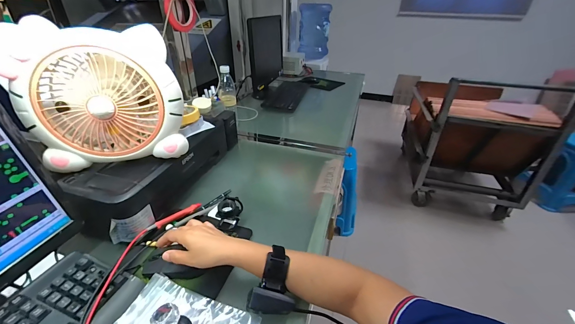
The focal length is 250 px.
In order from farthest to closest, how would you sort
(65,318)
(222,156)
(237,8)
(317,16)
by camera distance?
(317,16), (237,8), (222,156), (65,318)

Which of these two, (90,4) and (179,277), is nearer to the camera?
(179,277)

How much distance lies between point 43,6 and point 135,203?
2019 millimetres

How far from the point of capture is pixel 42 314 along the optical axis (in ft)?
1.174

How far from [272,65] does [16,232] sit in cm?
125.2

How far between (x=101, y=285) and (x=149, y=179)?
193mm

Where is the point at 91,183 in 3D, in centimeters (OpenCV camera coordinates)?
(-37.3, 4.1, 47.9)

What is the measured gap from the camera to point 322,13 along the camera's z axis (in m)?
1.804

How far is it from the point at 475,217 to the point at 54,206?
81.08 inches

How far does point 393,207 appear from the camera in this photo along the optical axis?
1752 mm

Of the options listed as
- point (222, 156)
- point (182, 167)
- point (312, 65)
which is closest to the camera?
point (182, 167)

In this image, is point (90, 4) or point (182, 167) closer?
point (182, 167)

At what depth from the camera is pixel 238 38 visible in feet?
5.596

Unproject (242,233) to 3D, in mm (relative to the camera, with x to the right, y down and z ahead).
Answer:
(-96, 151, 537)

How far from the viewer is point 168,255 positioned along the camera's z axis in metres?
0.421

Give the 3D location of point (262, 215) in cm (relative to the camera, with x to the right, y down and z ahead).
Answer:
(-6.8, 14.5, 69.0)

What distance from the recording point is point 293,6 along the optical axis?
181.9cm

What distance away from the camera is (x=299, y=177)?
0.777 meters

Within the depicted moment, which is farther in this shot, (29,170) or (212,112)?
(212,112)

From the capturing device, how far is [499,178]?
1.970m

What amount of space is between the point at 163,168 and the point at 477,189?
182.3cm

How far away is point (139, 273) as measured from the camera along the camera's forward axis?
1.457 ft
